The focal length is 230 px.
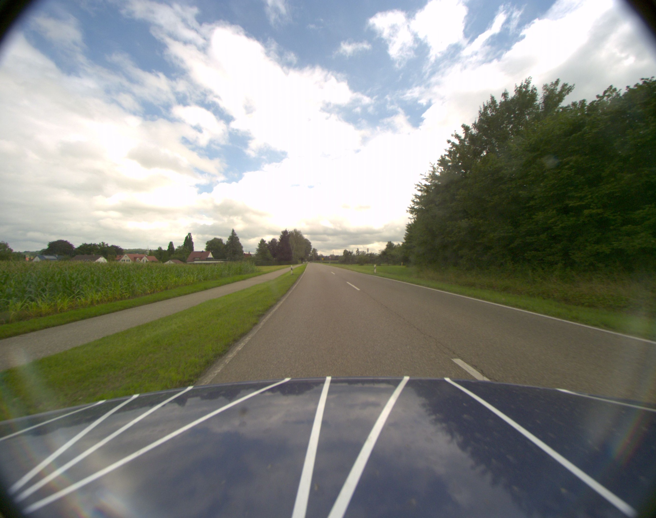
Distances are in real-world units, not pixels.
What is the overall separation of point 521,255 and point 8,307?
21128mm

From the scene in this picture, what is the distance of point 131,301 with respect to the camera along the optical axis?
10945mm

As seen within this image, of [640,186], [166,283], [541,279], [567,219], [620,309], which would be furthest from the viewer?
[166,283]

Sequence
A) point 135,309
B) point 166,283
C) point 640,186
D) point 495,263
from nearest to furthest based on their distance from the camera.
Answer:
point 640,186, point 135,309, point 495,263, point 166,283

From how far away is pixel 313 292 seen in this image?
38.7 ft

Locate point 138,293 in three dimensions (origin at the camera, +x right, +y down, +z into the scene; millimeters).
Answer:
(-9250, 1562, 11193)

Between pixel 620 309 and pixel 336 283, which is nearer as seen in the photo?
pixel 620 309

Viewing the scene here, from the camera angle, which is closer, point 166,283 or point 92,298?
point 92,298

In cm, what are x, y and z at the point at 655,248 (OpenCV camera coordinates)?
(841, -33, 594)

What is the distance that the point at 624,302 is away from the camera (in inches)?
233

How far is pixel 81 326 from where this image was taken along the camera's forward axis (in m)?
7.05

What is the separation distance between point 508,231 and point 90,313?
1770 centimetres

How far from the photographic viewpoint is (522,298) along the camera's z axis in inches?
335

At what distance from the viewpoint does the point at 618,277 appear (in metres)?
7.88

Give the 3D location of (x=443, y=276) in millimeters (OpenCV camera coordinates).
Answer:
(8695, 1127, 17586)

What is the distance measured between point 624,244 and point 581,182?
8.52 ft

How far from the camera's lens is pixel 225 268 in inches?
1032

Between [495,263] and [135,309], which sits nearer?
[135,309]

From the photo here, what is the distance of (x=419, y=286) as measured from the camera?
12.5 meters

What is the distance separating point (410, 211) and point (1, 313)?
26980mm

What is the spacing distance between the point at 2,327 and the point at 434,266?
2321cm

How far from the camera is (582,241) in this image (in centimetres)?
822

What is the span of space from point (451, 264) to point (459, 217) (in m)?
4.55
